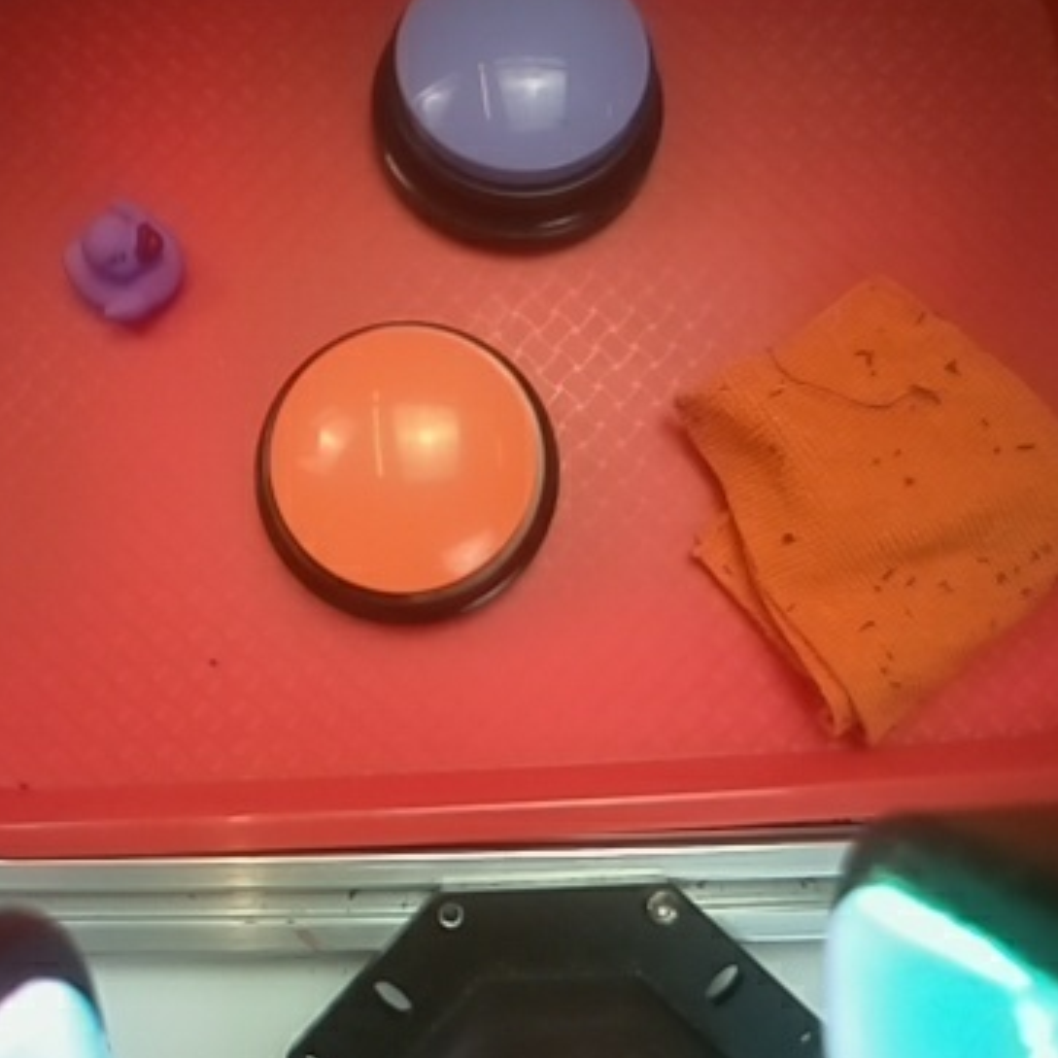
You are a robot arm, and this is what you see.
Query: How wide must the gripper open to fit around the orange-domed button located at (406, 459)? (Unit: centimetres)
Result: About 8.1 cm, judging by the image.
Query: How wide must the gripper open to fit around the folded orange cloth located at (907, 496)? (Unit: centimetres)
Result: About 10.3 cm, judging by the image.
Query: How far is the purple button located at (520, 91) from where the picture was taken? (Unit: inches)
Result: Approximately 10.2 in.
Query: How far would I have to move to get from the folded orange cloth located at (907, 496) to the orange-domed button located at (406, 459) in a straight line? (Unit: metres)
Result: Best guess: 0.140 m.
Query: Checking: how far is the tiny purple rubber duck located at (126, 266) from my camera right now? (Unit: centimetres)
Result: The tiny purple rubber duck located at (126, 266) sits about 27.1 cm away.
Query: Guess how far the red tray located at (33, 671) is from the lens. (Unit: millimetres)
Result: Approximately 284 mm.
